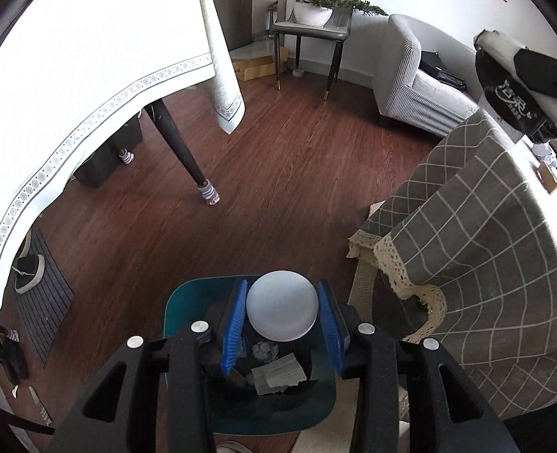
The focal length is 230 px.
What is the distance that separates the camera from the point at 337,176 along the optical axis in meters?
0.803

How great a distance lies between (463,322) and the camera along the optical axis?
16.6 centimetres

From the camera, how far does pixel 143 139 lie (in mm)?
925

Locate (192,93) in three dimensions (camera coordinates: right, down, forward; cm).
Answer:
(-55.7, -85.9, 119.1)

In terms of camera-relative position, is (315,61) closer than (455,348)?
No

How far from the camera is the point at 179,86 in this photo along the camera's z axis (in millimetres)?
289

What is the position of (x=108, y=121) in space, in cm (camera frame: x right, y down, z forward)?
(-23.4, -14.3, 21.6)

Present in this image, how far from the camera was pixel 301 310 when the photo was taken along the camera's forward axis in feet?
0.348

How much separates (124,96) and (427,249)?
17.58 inches

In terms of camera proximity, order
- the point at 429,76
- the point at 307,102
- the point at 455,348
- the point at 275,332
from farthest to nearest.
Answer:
the point at 307,102, the point at 429,76, the point at 455,348, the point at 275,332

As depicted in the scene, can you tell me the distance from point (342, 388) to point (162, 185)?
34.63 inches

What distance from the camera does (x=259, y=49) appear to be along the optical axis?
1808 mm

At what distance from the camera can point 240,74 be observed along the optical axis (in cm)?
127.5

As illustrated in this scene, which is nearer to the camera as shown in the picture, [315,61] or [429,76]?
[429,76]

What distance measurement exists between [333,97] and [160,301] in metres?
1.337

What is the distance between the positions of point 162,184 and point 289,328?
82.2 cm

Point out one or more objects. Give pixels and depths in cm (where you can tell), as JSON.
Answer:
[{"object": "white round lid", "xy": [281, 309], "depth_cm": 10.6}, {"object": "teal trash bin", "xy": [182, 308], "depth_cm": 30.4}, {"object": "smaller desk", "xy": [484, 249]}, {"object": "brown wood floor", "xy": [283, 168], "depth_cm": 81.2}]

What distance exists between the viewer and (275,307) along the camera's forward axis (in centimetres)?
10.6
